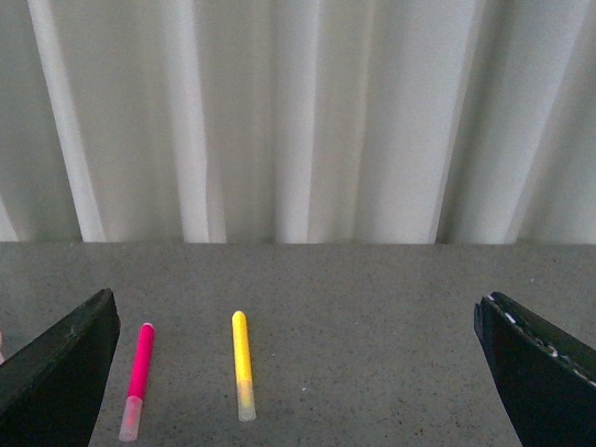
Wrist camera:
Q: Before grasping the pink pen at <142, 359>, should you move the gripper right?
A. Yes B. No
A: B. No
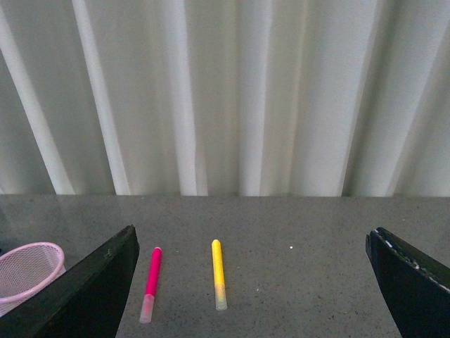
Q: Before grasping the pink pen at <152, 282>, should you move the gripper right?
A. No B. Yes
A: A. No
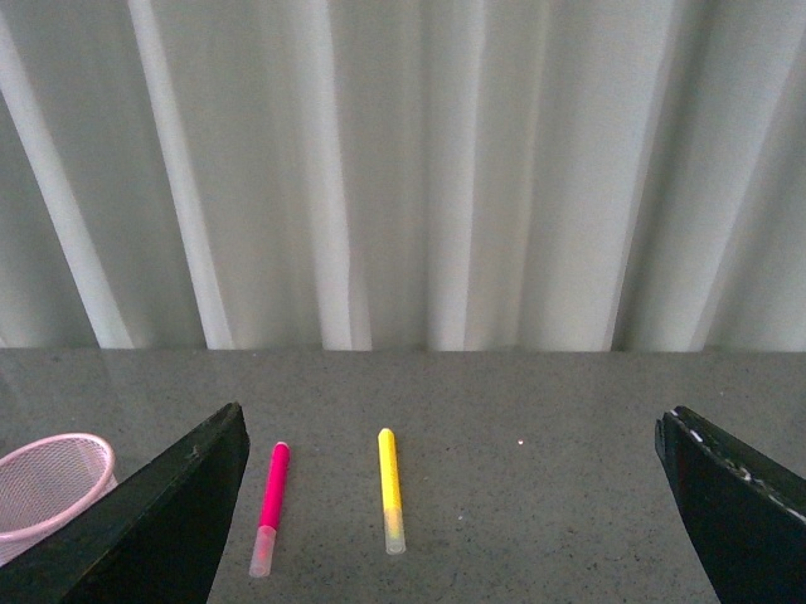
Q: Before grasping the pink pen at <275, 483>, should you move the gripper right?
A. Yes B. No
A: B. No
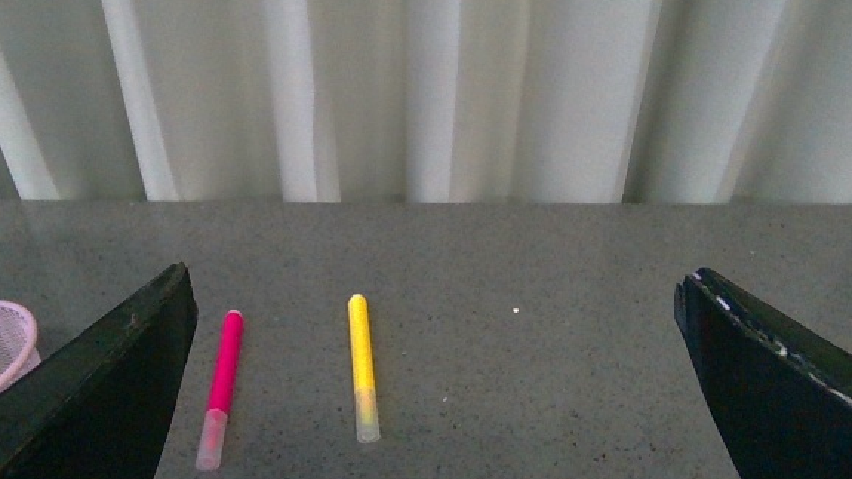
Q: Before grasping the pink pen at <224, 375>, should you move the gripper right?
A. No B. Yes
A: A. No
